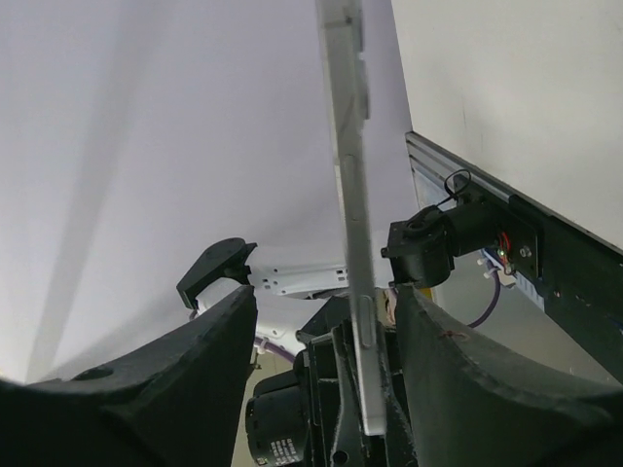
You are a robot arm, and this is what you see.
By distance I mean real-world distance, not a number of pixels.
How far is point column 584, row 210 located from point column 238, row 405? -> It comes to 36.0 cm.
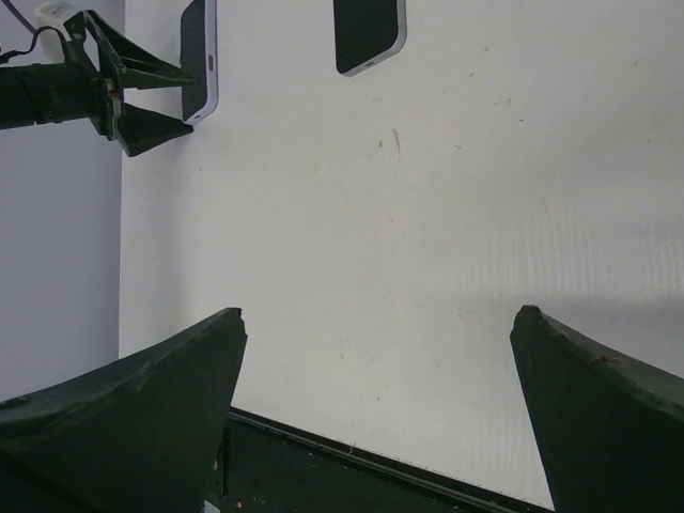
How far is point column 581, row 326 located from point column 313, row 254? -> It comes to 23.4 cm.
